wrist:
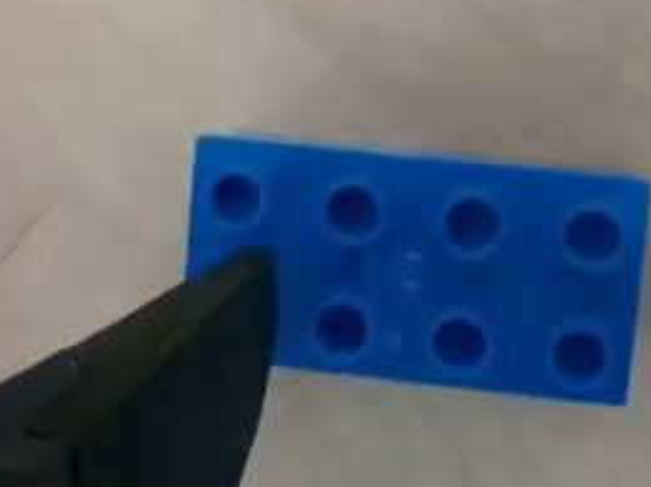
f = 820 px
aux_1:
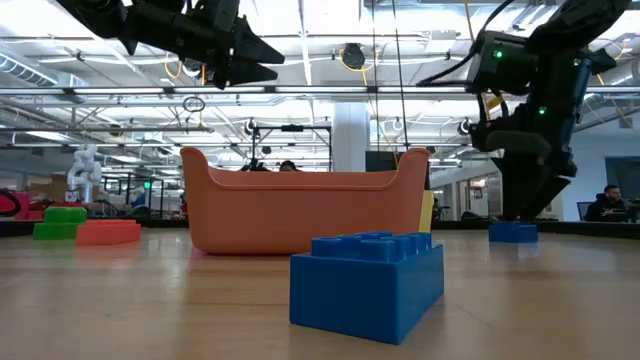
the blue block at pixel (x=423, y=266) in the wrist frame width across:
3.2 centimeters
